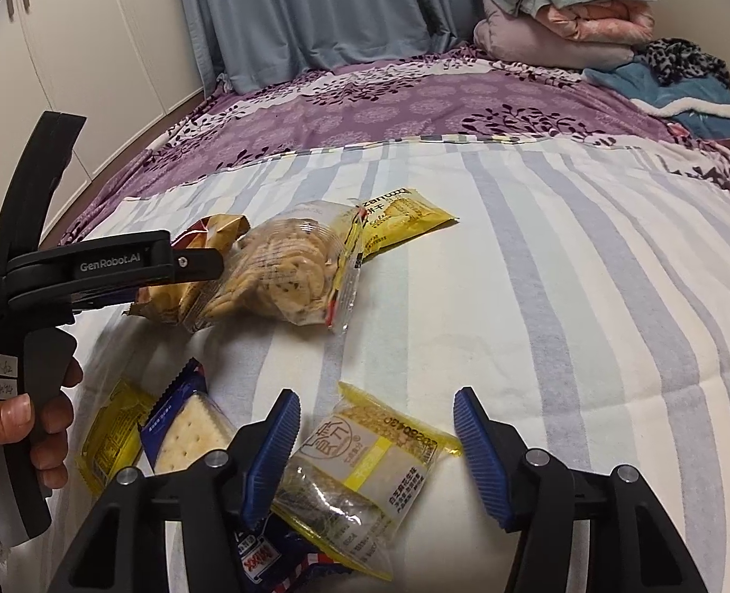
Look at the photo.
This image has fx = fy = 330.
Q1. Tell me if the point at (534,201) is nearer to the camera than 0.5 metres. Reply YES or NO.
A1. YES

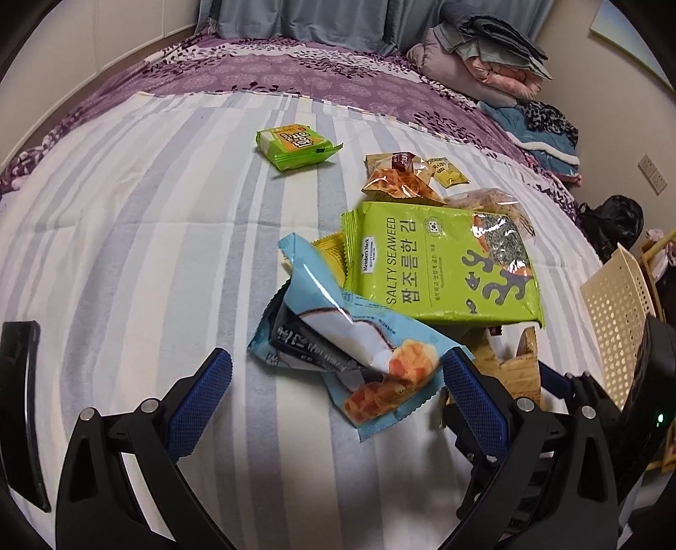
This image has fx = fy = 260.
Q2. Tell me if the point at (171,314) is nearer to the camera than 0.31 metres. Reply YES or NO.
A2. YES

